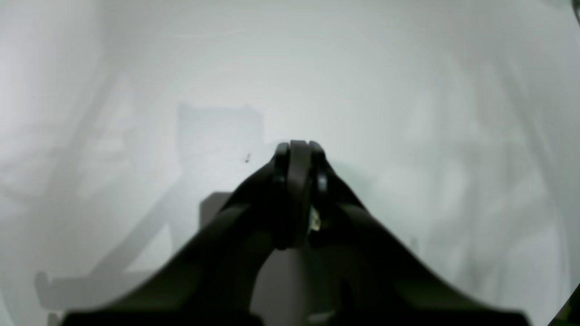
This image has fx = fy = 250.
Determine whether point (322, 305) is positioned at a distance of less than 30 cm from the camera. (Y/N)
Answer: Y.
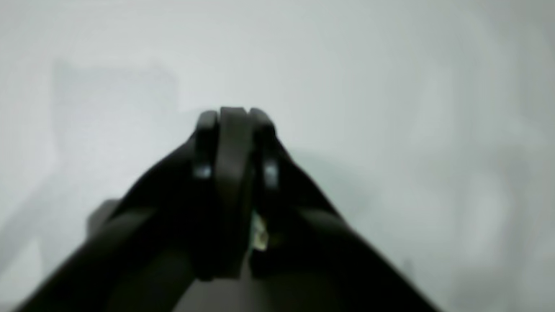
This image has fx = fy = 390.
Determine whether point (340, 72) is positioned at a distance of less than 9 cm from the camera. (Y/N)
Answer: N.
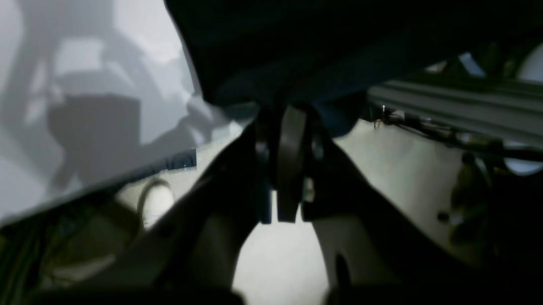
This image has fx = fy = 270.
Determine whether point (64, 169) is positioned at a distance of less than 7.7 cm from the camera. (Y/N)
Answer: N.
